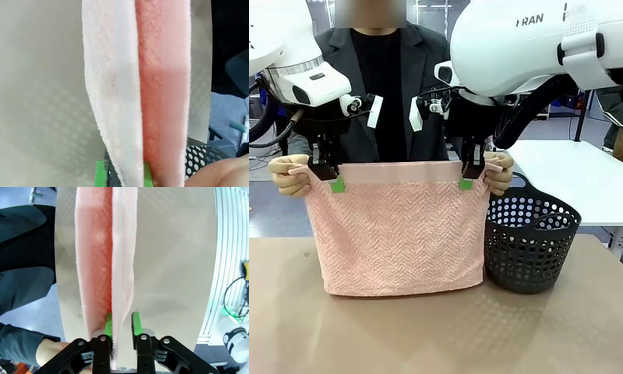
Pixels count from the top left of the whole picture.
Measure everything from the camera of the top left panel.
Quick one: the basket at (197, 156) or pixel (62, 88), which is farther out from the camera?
Pixel (62, 88)

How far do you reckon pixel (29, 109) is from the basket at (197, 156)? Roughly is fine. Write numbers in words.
Three hundred thirty-five millimetres

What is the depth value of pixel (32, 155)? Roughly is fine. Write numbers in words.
Four hundred fifty-three millimetres

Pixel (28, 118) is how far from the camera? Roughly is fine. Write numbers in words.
Four hundred thirty-seven millimetres

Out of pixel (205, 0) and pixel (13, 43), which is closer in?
Pixel (13, 43)

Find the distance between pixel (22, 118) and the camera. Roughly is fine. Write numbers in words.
Four hundred thirty-four millimetres

